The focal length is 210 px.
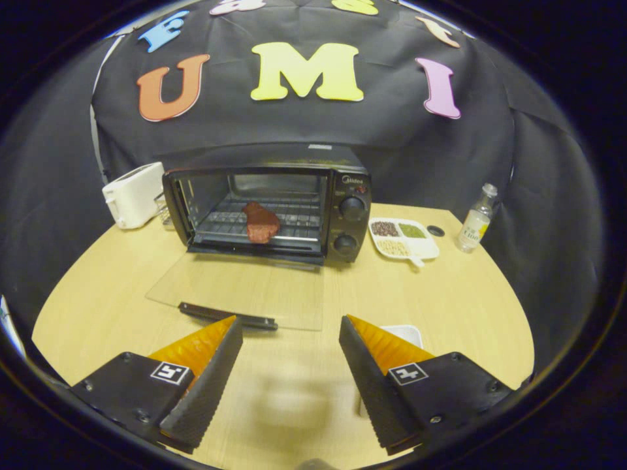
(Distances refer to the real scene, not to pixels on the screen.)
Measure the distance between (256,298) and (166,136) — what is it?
2.364ft

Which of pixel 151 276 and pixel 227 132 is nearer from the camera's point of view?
pixel 151 276

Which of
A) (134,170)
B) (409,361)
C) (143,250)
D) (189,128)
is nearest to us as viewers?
(409,361)

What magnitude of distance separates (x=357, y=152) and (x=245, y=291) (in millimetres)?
584

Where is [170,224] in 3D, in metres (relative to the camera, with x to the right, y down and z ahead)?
(-0.370, -0.032, 0.454)

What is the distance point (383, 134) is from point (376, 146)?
2.22 inches

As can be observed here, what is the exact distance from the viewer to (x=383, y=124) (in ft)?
1.89

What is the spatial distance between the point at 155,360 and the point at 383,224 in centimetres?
51.7

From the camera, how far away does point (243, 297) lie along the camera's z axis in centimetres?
30.9

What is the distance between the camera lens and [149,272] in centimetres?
32.9

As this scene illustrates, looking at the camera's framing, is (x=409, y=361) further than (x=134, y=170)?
No

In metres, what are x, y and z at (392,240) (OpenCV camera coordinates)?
(0.175, 0.013, 0.443)

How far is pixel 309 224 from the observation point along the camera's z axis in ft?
1.38

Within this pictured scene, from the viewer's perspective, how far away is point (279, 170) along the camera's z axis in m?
0.28

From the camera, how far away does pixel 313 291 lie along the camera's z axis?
33.4 centimetres

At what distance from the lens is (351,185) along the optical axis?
286mm

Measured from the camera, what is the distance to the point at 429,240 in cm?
45.2

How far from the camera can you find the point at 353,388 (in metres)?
0.18

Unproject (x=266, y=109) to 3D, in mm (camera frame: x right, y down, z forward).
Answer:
(-140, -463, 547)

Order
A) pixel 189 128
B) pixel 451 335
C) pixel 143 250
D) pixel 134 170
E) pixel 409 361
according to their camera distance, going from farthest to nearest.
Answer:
pixel 189 128
pixel 134 170
pixel 143 250
pixel 451 335
pixel 409 361

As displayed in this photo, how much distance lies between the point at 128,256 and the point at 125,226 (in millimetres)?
161

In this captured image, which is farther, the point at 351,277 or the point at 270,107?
the point at 270,107

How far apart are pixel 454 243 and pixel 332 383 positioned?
48.0cm
